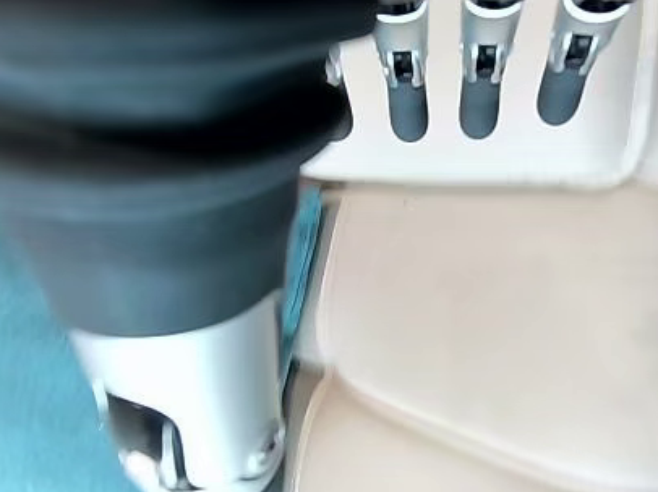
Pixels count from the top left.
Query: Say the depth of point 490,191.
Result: about 36.9 centimetres
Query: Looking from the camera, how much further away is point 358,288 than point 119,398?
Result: about 38.4 centimetres
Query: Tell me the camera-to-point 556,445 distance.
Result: about 32.0 centimetres
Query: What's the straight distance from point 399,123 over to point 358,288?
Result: about 29.8 centimetres
